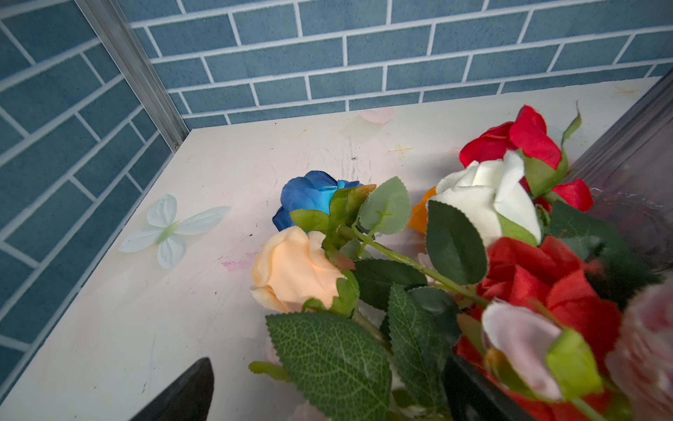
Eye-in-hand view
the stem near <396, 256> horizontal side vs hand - right
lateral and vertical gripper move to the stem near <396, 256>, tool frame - right by 1.5 inches and up by 0.8 inches
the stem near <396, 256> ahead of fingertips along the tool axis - 1.7 inches
